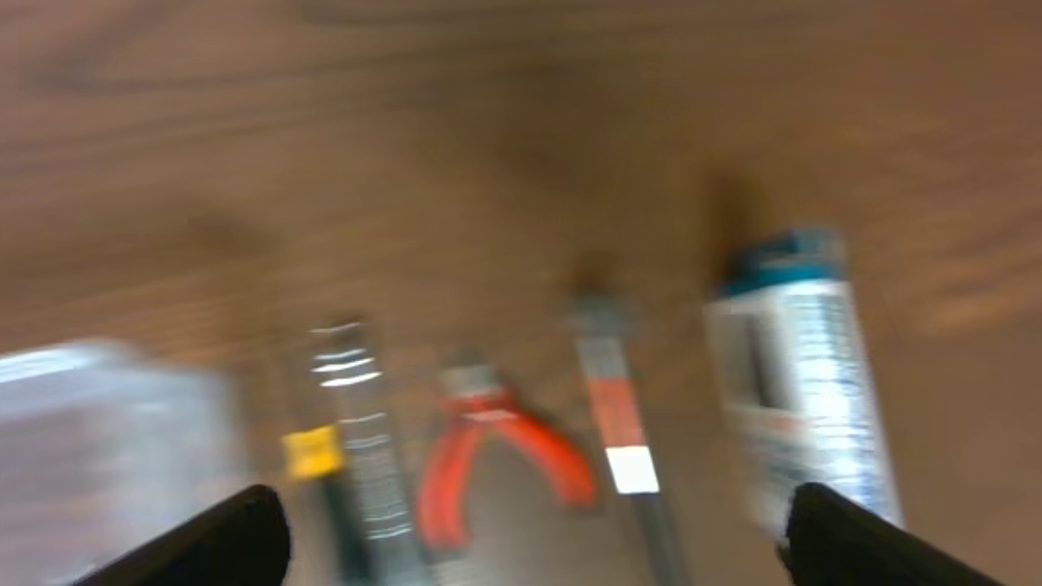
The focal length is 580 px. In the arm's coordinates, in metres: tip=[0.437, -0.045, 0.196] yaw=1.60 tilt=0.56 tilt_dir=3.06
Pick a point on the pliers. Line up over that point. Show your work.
Pliers: pixel (485, 410)
Spot straight below the gripper: (497, 436)
Gap right in the picture ≈ -0.007 m
Gap up in the picture ≈ 0.013 m
Picture right, in the arm's axes = (cos(yaw), sin(yaw)) = (cos(1.60), sin(1.60)) = (-0.029, 1.000)
Picture up, in the arm's axes = (-sin(yaw), cos(yaw)) = (-1.000, -0.029)
Move = gap right · picture right + gap up · picture up = -0.007 · (-0.029, 1.000) + 0.013 · (-1.000, -0.029) = (-0.013, -0.007) m
Goal = tip + move = (0.437, -0.045) + (-0.013, -0.007) = (0.424, -0.052) m
Distance to move = √((-0.013)² + (-0.007)²) = 0.015 m
Lined up before the move (within 0.02 m)? 0.015 < 0.02, so yes
